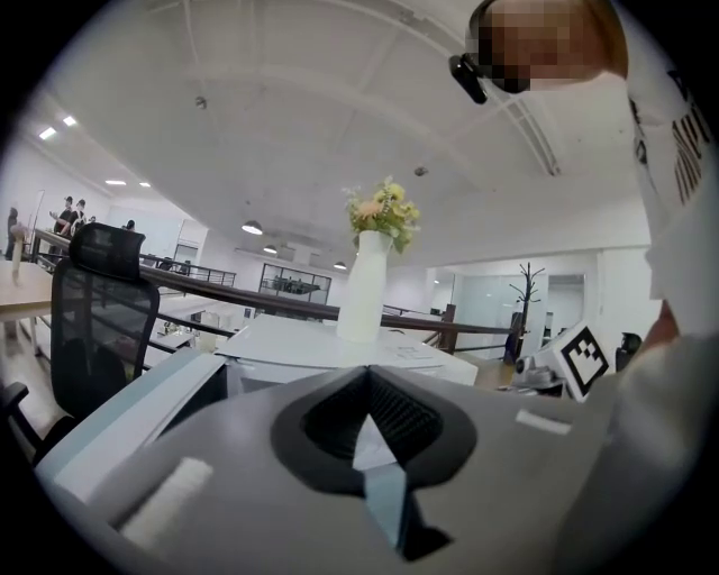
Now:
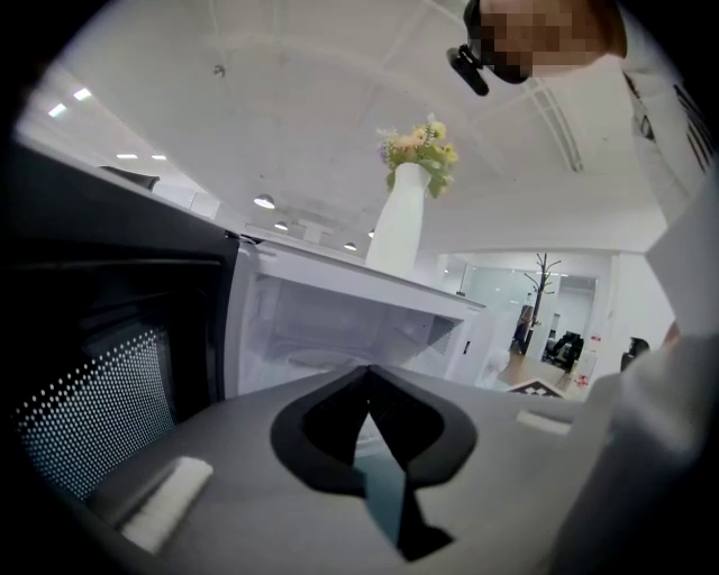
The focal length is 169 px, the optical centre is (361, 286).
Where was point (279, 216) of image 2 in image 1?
[267, 240]
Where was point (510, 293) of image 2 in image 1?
[501, 298]
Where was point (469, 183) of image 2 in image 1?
[449, 197]
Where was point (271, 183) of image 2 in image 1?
[257, 209]
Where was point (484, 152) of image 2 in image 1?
[462, 166]
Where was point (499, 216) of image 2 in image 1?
[481, 226]
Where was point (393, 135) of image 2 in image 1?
[357, 196]
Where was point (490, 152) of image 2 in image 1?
[467, 165]
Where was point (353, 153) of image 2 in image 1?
[335, 177]
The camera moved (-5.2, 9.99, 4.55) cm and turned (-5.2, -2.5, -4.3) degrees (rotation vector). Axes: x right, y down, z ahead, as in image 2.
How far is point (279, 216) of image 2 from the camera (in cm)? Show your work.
In image 1: (267, 240)
Lens distortion: too large to triangulate
Depth ≈ 537.5 cm
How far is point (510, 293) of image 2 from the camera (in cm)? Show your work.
In image 1: (501, 298)
Lens distortion: too large to triangulate
Depth ≈ 359.4 cm
